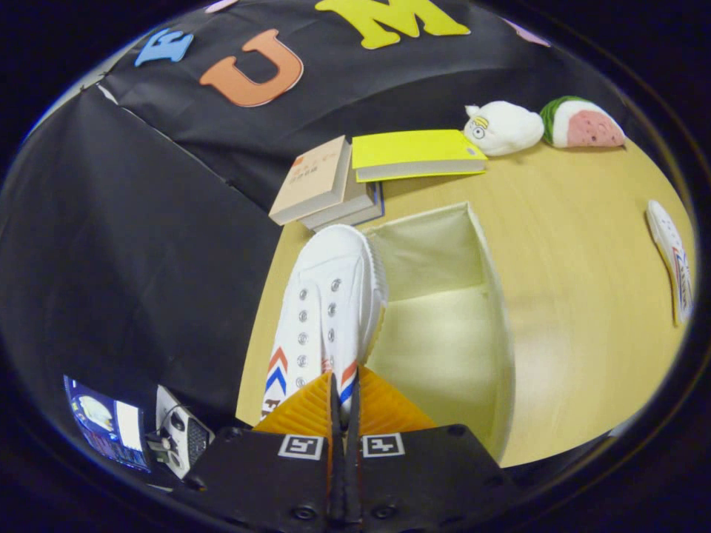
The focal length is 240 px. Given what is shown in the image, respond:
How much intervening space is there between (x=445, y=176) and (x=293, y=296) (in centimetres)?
44.1

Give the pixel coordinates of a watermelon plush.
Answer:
(581,123)

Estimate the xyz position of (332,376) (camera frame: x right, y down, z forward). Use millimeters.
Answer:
(-13, 71, 120)

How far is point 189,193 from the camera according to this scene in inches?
27.04

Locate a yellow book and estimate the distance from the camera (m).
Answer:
[416,154], 0.412 m

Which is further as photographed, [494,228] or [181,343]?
[181,343]

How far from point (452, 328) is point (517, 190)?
30.8 centimetres

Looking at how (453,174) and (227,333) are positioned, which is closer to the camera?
(453,174)

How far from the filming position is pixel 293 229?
0.651 m

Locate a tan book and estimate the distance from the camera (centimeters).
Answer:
(312, 181), 45.4 centimeters

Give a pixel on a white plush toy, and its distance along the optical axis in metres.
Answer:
[503,127], 0.323 metres

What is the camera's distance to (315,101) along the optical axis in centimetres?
54.7

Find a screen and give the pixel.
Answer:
(105,422)

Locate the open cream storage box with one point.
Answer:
[494, 296]

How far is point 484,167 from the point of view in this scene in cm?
40.5

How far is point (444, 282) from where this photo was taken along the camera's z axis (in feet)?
1.023

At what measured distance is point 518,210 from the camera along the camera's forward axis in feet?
1.069

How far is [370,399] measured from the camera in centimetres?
9.9

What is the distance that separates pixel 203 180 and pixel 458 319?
3.169 feet

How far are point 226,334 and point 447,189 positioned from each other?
87.3 centimetres

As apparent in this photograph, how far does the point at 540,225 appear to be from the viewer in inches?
11.46

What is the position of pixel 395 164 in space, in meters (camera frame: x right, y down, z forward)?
(0.076, -0.220, 0.408)

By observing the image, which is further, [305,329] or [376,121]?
[376,121]
